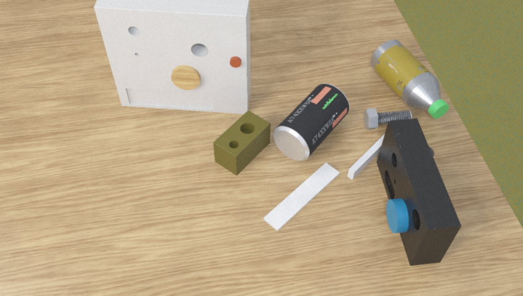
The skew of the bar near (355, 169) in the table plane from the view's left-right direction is 48 deg.
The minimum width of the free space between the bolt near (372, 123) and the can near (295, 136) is 3 centimeters.
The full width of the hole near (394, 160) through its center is 2 centimeters.
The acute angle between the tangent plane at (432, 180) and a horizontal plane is 0 deg.
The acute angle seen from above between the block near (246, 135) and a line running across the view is 52 deg.
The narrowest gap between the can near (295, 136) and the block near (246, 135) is 1 centimeter.
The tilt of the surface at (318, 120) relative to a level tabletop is 34 deg.
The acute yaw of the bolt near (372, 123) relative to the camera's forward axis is 83 deg.
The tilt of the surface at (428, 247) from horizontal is 90 deg.
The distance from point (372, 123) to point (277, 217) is 22 centimeters.
